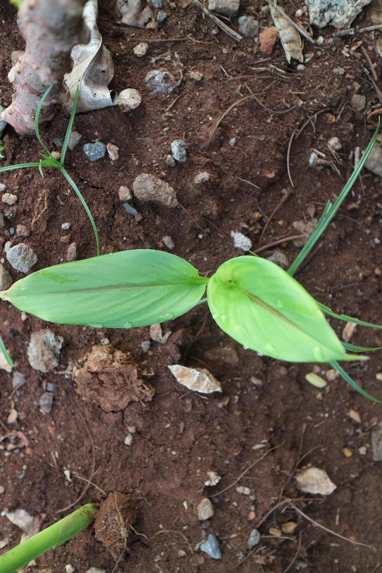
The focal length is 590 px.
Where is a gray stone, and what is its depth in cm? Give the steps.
Position in the image: (154, 190)
Opposite edges: (134, 180), (177, 201)
Size in pixels = sqrt((177 - 134)^2 + (201 - 180)^2) = 48 px
Real size: about 3.0 cm
Distance = focal length * real size / size in pixels = 590 * 3.0 / 48 = 36.9 cm
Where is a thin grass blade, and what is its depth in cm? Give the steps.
Position in the image: (84, 205)
Opposite edges: (63, 166), (98, 254)
Size in pixels = sqrt((98 - 63)^2 + (254 - 166)^2) = 95 px
Real size: about 5.5 cm
Distance = focal length * real size / size in pixels = 590 * 5.5 / 95 = 34.2 cm
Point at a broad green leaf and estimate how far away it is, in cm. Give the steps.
Position in the image: (271, 312)
Opposite edges: (214, 275), (361, 359)
Size in pixels = sqrt((361 - 214)^2 + (359 - 275)^2) = 169 px
Real size: about 8.0 cm
Distance = focal length * real size / size in pixels = 590 * 8.0 / 169 = 27.9 cm
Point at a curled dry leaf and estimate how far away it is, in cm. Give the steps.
Position in the image: (195, 379)
Opposite edges: (169, 368), (221, 389)
Size in pixels = sqrt((221 - 169)^2 + (389 - 368)^2) = 56 px
Real size: about 3.6 cm
Distance = focal length * real size / size in pixels = 590 * 3.6 / 56 = 37.9 cm
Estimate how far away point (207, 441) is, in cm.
39.0
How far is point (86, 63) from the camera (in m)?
0.363
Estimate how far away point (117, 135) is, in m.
0.378
